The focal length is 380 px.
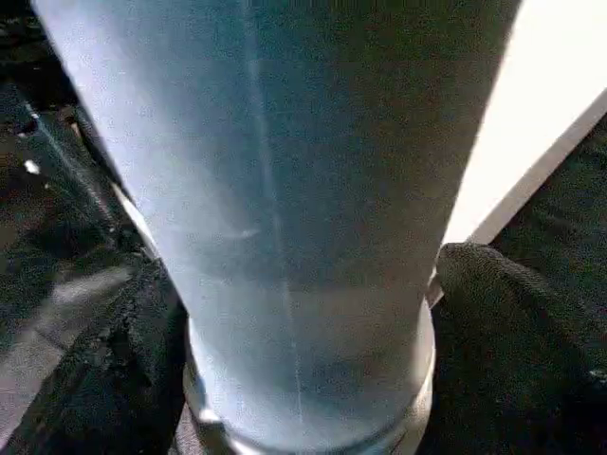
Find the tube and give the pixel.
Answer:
[285,190]

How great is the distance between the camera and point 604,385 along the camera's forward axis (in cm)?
5.2
